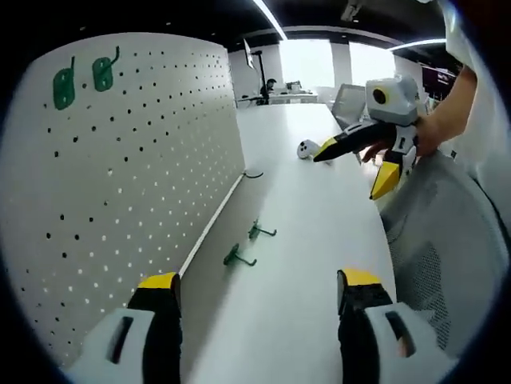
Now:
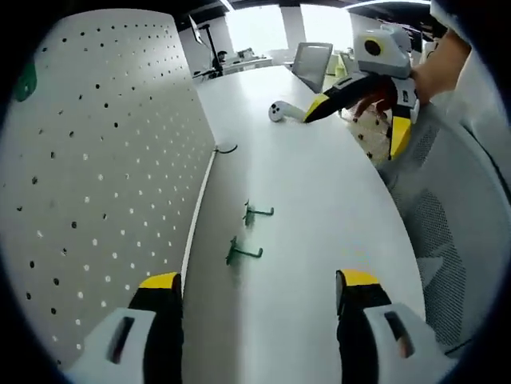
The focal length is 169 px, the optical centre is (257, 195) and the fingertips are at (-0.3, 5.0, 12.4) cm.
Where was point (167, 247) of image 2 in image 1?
[173, 248]
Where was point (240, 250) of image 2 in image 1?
[238, 256]
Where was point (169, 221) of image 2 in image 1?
[181, 228]
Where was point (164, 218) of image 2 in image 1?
[178, 224]
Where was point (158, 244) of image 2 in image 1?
[166, 242]
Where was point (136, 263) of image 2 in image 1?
[139, 257]
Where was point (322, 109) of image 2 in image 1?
[330, 151]
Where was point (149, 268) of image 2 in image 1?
[152, 263]
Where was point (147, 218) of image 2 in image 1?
[163, 219]
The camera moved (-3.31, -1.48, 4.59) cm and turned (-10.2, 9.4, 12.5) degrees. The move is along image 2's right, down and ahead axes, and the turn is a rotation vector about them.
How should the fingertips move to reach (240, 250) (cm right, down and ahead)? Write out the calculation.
Match in image 1: (238, 256)
Lens distortion: too large to triangulate
Depth ≈ 23.1 cm
Right of the camera ≈ -2.5 cm
Down from the camera ≈ 7.8 cm
Offset = (right, down, depth) - fingertips = (-2.5, 7.8, 23.1) - (-0.3, 5.0, 12.4) = (-2.2, 2.8, 10.7) cm
Between the fingers? no
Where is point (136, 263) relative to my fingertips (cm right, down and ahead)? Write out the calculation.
Match in image 1: (139, 257)
Lens distortion: too large to triangulate
Depth ≈ 13.5 cm
Right of the camera ≈ -12.8 cm
Down from the camera ≈ 7.2 cm
Offset = (right, down, depth) - fingertips = (-12.8, 7.2, 13.5) - (-0.3, 5.0, 12.4) = (-12.5, 2.2, 1.1) cm
Between the fingers? no
